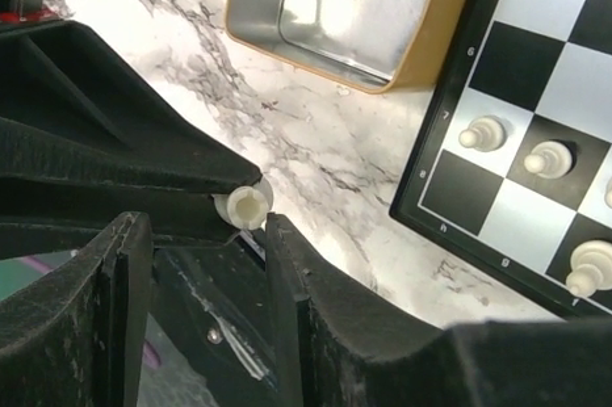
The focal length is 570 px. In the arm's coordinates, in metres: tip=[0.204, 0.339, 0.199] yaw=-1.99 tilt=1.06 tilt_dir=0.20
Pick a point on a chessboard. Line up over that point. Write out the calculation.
Chessboard: pixel (592, 176)
Spot straight below the gripper: (233, 217)
Offset right in the picture ~ 0.048 m
Offset up in the picture ~ 0.001 m
Picture right, in the arm's axes = (cos(yaw), sin(yaw)) = (cos(-1.99), sin(-1.99)) = (-0.407, -0.913)
Picture up, in the arm's axes = (-sin(yaw), cos(yaw)) = (0.913, -0.407)
Move = offset right * picture right + offset up * picture up = 0.048 * (-0.407, -0.913) + 0.001 * (0.913, -0.407) = (-0.019, -0.044) m
Target = tip + move = (0.204, 0.339) + (-0.019, -0.044) = (0.185, 0.295) m
Length of the move = sqrt((-0.019)**2 + (-0.044)**2) = 0.048 m
Lined up to begin with (within 0.02 m)? 0.048 >= 0.02, so no
